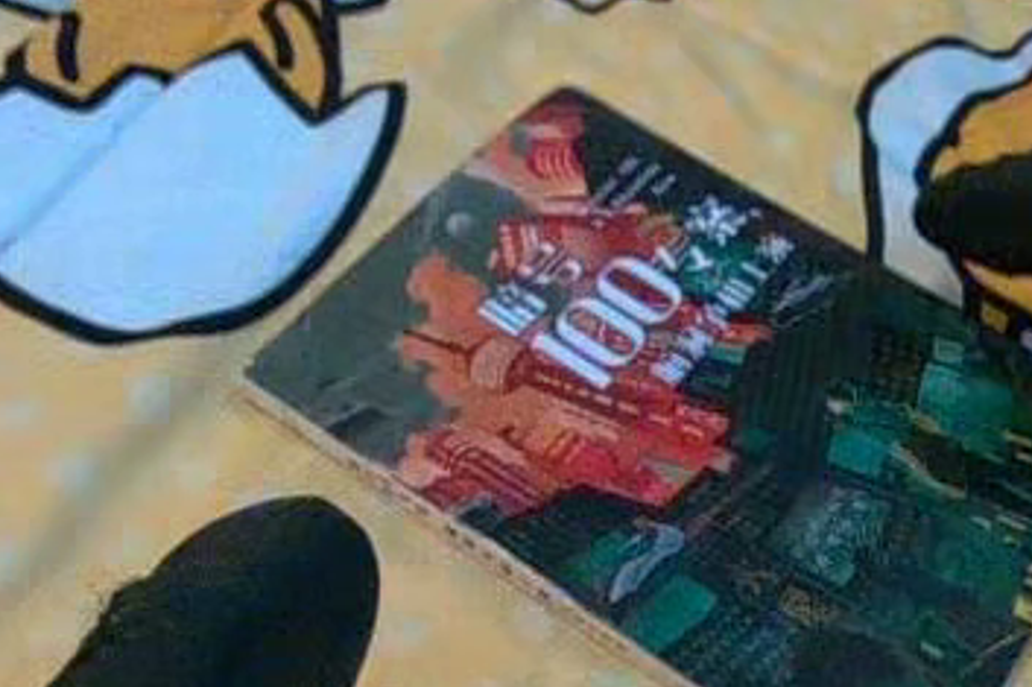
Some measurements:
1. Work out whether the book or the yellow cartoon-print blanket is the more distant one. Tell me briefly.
The yellow cartoon-print blanket.
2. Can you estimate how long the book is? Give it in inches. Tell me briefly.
I'd say 8.0 inches.
